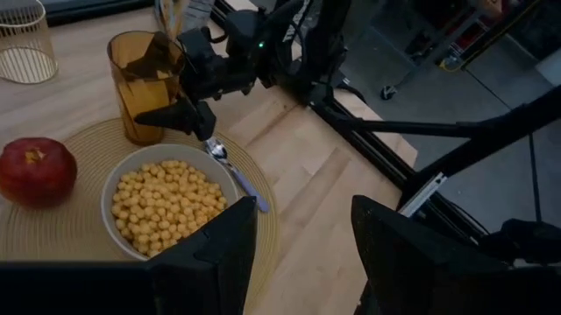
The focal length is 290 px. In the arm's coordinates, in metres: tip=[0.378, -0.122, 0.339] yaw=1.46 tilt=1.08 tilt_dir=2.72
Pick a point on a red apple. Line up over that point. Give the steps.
Red apple: at (38, 162)
Spot straight below the gripper: below the image
Error right in the image ≈ -0.170 m
Error up in the image ≈ 0.133 m
Image right, in the arm's axes = (cos(yaw), sin(yaw)) = (cos(1.46), sin(1.46)) = (0.111, 0.994)
Image up, in the arm's axes = (-sin(yaw), cos(yaw)) = (-0.994, 0.111)
Move = error right * image right + error up * image up = -0.170 * (0.111, 0.994) + 0.133 * (-0.994, 0.111) = (-0.151, -0.154) m
New position = tip + move = (0.378, -0.122) + (-0.151, -0.154) = (0.227, -0.276) m
Distance to move = sqrt((-0.151)^2 + (-0.154)^2) = 0.216 m
Lined up before moving (within 0.02 m)? 0.216 >= 0.02, so no
